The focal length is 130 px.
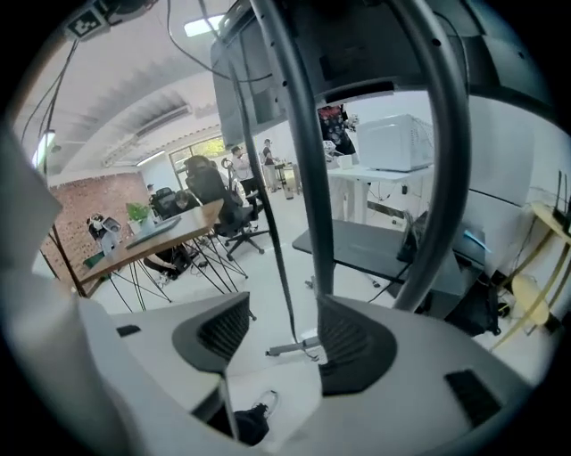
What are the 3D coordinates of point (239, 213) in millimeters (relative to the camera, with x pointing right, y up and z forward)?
(-453, 135, 1287)

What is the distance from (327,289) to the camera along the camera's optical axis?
0.339m

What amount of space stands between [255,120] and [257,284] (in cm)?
114.3

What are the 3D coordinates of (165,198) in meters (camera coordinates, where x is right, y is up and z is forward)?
(-2.281, 0.550, 2.033)

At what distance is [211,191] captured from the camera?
1.059 m

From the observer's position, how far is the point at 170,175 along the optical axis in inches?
151.78

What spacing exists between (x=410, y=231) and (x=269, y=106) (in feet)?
1.592

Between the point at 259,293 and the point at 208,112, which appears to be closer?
the point at 259,293

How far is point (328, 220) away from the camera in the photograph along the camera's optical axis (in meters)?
0.252

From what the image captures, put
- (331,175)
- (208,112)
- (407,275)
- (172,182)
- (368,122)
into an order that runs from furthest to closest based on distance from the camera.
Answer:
(172,182), (208,112), (331,175), (368,122), (407,275)

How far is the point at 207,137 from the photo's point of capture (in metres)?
3.726

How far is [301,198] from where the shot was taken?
3.085 meters

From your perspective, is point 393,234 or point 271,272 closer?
point 393,234

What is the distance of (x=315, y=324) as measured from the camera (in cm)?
71.2

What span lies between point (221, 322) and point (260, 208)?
4.985 feet

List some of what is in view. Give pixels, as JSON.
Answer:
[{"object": "thin dark rod", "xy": [279, 263]}]

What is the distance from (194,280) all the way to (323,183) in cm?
166.0

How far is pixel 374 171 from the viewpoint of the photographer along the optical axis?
1.967 ft
